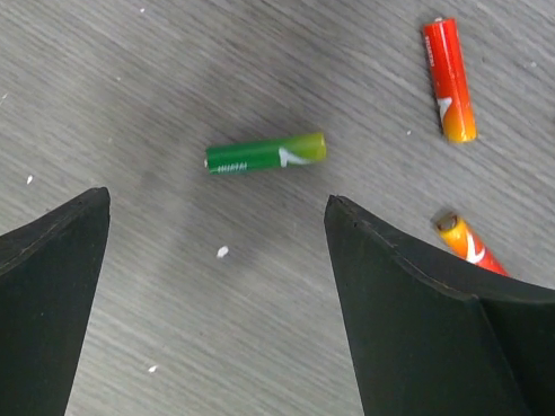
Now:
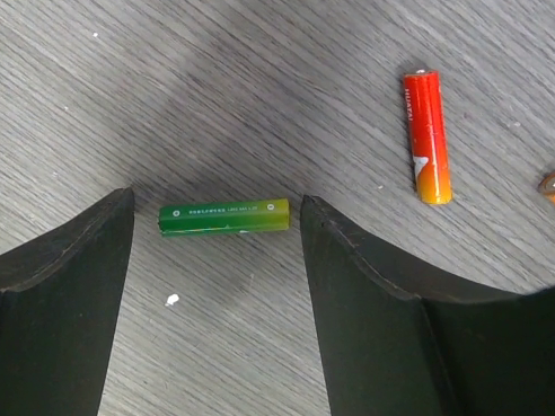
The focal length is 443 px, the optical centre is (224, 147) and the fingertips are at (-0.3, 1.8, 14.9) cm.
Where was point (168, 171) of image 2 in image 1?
[212, 131]
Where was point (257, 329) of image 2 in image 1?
[303, 277]
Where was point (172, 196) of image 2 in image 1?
[216, 153]
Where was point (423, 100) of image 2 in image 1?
[443, 47]
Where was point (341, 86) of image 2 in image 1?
[365, 40]
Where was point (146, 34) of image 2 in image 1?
[186, 6]
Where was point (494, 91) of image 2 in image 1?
[509, 35]
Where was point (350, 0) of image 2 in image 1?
out of view
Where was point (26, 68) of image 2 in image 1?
[82, 45]
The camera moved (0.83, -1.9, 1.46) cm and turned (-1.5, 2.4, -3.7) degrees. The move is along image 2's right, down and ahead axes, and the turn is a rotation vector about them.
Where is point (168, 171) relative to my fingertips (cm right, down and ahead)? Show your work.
In image 1: (212, 131)
Lens distortion: small
With the camera's turn undone = (212, 131) rotated by (1.5, -2.4, 3.7) degrees = (195, 118)
Parallax in y = 118 - 171 = -53 px
Pixels from centre = 118 - 147 = -29 px
Depth = (focal length * move down - pixels from centre * move ahead) / parallax = (443 * (-1.9) - (-29) * 1.46) / (-53) = (-841.7 - (-42.34)) / (-53) = -799.36 / (-53) = 15.1 cm
Right of the camera = (x - centre x) * depth / focal length = (168 - 224) * 15.1 / 443 = -1.9 cm
Down from the camera = (y - centre y) * depth / focal length = (171 - 147) * 15.1 / 443 = 0.8 cm
Offset = (right, down, depth) - fingertips = (-1.9, 0.8, 15.1) - (-0.3, 1.8, 14.9) = (-1.6, -1.0, 0.2) cm
Between the fingers? maybe
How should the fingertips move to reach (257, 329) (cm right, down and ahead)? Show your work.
In image 1: (303, 277)
Lens distortion: small
With the camera's turn undone = (303, 277) rotated by (1.5, -2.4, 3.7) degrees = (275, 268)
Parallax in y = 268 - 329 = -61 px
Pixels from centre = 268 - 147 = 121 px
Depth = (focal length * move down - pixels from centre * move ahead) / parallax = (443 * (-1.9) - 121 * 1.46) / (-61) = (-841.7 - 176.66) / (-61) = -1018.36 / (-61) = 16.7 cm
Right of the camera = (x - centre x) * depth / focal length = (257 - 224) * 16.7 / 443 = 1.2 cm
Down from the camera = (y - centre y) * depth / focal length = (329 - 147) * 16.7 / 443 = 6.9 cm
Offset = (right, down, depth) - fingertips = (1.2, 6.9, 16.7) - (-0.3, 1.8, 14.9) = (1.5, 5.1, 1.8) cm
Between the fingers? no
